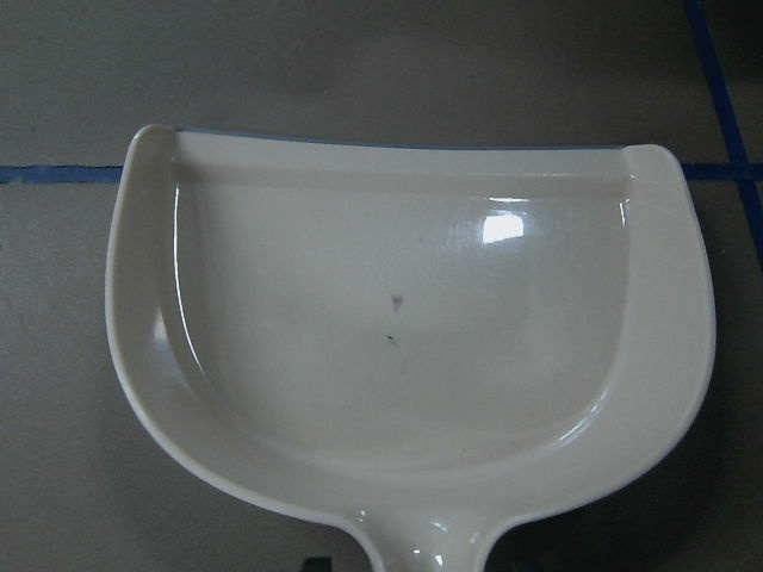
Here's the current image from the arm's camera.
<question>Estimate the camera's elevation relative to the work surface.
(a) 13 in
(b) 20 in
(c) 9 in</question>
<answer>c</answer>
